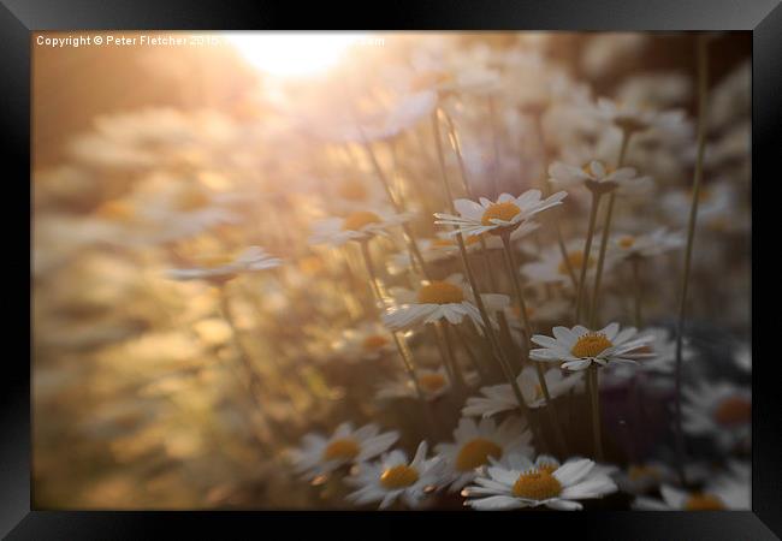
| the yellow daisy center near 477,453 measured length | 14 millimeters. |
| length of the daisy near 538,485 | 45 millimeters. |
